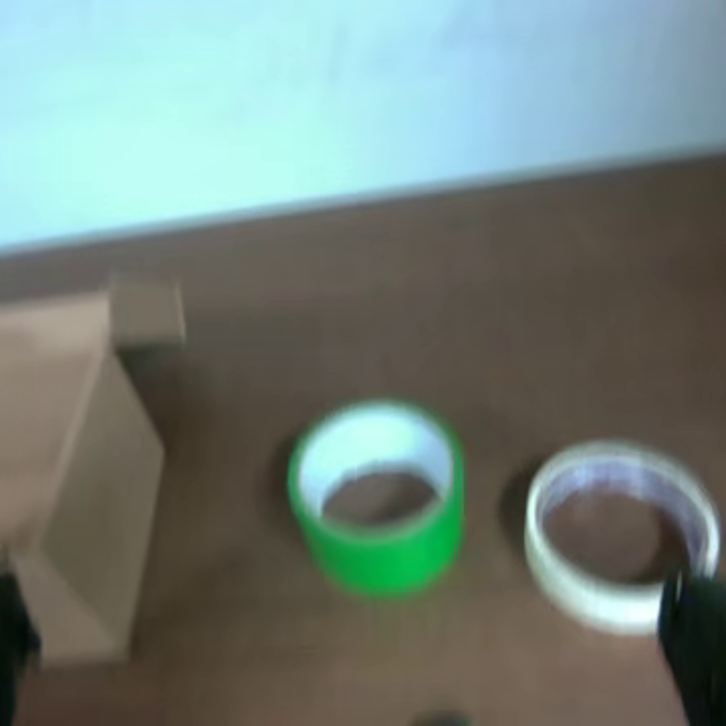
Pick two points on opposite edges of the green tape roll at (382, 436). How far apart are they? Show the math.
Actual span: about 10.1 cm
Opposite edges: (376, 402), (376, 593)
Span in the image = 593 - 402 = 191 px
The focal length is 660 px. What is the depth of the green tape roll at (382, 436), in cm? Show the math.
Depth = focal length * actual span / span in the image = 660 * 10.1 / 191 = 34.9 cm
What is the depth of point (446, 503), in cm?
31.7
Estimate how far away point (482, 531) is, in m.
0.358
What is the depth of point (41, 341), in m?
0.363
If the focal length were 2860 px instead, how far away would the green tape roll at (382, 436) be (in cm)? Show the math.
Depth = focal length * actual span / span in the image = 2860 * 10.1 / 191 = 151.2 cm
